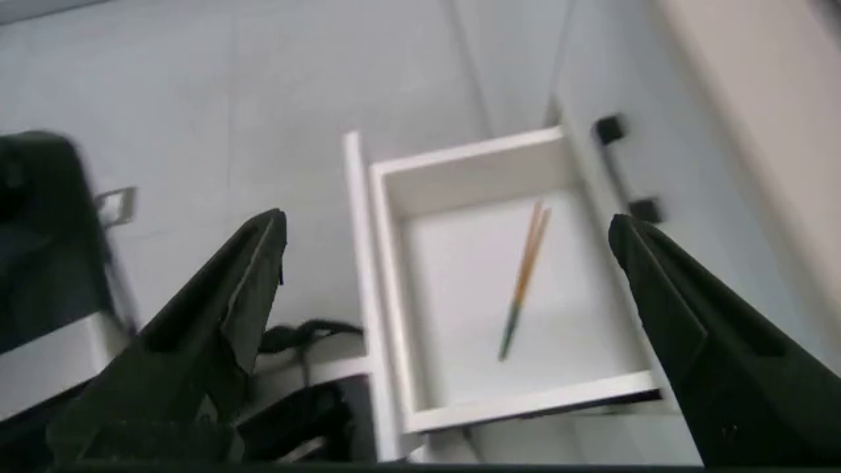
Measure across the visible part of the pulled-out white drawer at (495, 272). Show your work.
Physical size ~ 31.9 cm
Endpoints: (474, 143), (519, 414)
Size in the image = sqrt((519 - 474)**2 + (414 - 143)**2) = 275 px
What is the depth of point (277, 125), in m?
1.249
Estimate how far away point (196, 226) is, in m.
1.167
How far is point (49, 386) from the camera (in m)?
0.301
